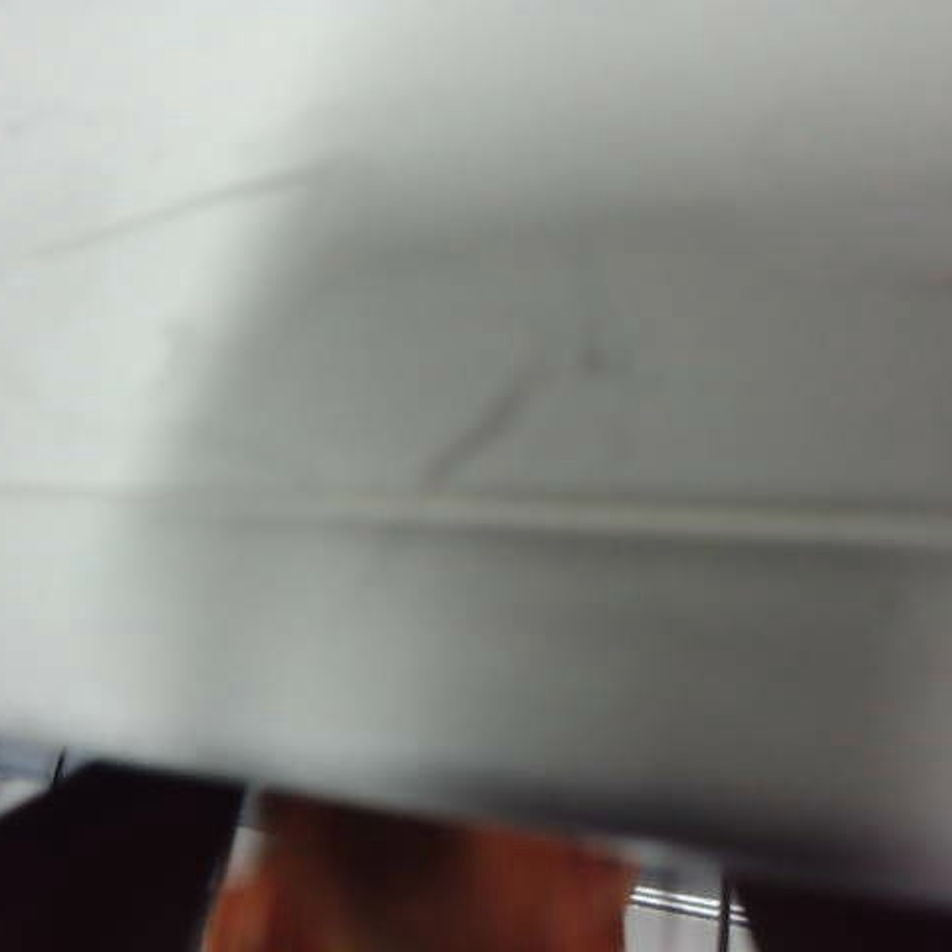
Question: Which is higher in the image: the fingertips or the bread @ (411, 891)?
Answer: the fingertips

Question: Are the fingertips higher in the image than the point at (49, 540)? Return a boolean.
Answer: false

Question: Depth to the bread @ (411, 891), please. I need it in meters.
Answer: 0.138 m

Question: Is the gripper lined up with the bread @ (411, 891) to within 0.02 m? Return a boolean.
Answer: false

